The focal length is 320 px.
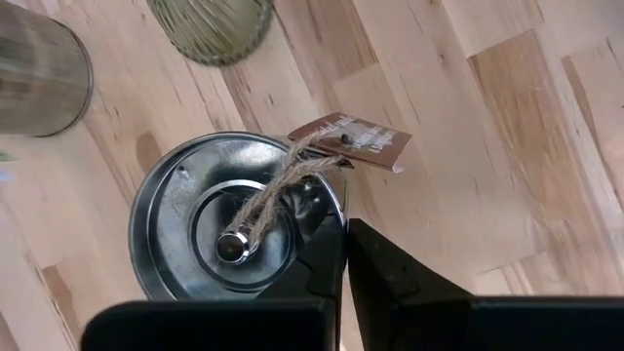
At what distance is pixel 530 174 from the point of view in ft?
0.560

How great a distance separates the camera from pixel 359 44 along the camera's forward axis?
166mm

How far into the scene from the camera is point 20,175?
187mm

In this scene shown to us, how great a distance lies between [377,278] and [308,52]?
0.441ft

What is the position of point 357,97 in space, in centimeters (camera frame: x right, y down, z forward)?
(2.1, -4.3, 17.0)

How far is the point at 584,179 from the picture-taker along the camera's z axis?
6.68 inches

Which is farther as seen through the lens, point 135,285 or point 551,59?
point 135,285

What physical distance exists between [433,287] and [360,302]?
2.8 cm

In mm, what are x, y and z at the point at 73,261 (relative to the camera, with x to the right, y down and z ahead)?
(-152, 53, 194)

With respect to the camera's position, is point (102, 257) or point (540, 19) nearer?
point (540, 19)

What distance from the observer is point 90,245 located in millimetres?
192

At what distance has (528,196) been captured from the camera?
17.3 cm

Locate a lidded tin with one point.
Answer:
(235, 219)

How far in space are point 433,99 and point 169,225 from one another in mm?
142

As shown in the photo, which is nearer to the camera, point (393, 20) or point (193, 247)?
point (193, 247)

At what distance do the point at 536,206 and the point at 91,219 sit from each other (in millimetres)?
259

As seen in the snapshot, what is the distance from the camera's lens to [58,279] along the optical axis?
197 millimetres

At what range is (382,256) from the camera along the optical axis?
0.075 m
